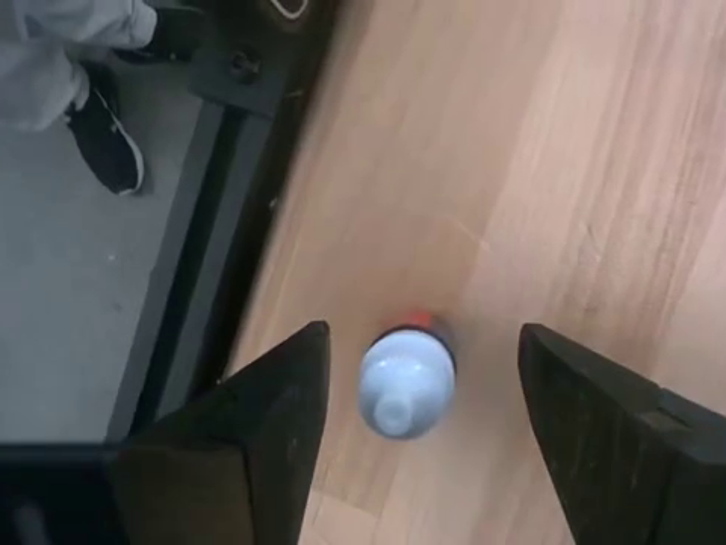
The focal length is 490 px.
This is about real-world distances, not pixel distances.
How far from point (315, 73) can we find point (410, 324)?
6.6 centimetres

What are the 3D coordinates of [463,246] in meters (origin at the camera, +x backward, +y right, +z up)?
(-0.115, 0.024, 0.006)

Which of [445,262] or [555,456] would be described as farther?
[445,262]

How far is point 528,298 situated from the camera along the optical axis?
0.369 feet

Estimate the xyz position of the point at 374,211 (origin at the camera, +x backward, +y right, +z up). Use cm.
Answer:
(-11.9, 0.3, 1.5)

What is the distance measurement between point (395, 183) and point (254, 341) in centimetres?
5.4

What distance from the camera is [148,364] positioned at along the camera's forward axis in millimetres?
133

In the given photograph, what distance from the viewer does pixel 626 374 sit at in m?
0.078

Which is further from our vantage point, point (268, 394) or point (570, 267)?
point (570, 267)

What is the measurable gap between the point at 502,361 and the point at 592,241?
34mm

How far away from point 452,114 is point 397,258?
0.036 metres

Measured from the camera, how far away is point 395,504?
12.2 cm

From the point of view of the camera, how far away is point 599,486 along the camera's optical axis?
7.5cm

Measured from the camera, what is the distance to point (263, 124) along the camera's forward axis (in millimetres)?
119

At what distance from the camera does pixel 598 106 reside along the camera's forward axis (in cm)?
10.7

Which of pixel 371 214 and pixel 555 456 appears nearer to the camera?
pixel 555 456

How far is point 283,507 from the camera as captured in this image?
0.239 feet

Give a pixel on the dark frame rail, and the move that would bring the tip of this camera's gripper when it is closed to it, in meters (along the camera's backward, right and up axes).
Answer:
(180, 305), offset (-0.022, -0.063, 0.010)
